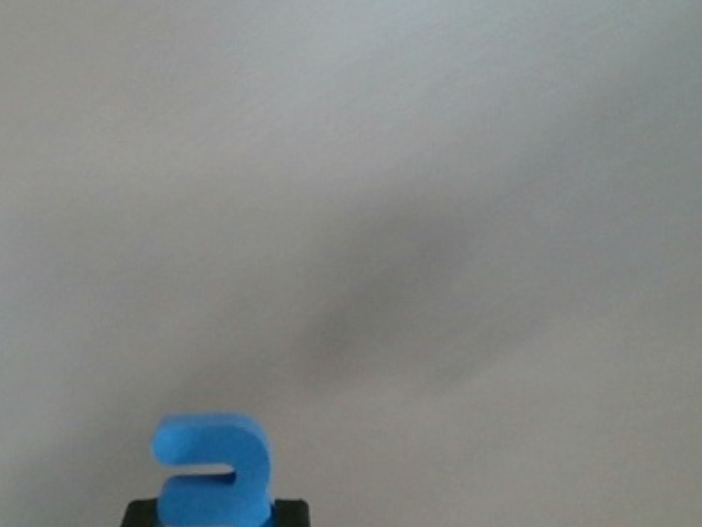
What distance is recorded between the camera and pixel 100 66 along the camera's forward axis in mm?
195

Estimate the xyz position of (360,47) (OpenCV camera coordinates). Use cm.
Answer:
(0.2, -5.9, 20.1)

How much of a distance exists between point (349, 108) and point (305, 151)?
0.055ft

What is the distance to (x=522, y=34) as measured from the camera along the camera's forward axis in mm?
204

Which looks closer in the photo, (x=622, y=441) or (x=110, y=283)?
(x=110, y=283)

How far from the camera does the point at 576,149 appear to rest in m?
0.211

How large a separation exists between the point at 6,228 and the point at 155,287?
46 mm

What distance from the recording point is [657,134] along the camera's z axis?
0.696 ft

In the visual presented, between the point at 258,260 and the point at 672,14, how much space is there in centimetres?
13.1

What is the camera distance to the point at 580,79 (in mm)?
208

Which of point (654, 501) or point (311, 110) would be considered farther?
point (654, 501)

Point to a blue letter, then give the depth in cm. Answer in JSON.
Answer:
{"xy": [213, 499], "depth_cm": 14.5}

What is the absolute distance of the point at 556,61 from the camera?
20.6 centimetres

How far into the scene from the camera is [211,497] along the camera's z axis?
0.145m

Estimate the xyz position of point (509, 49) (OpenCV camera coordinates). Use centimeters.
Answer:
(4.2, -5.8, 20.4)

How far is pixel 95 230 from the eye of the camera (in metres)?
0.202

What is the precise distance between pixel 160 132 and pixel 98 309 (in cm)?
5.5
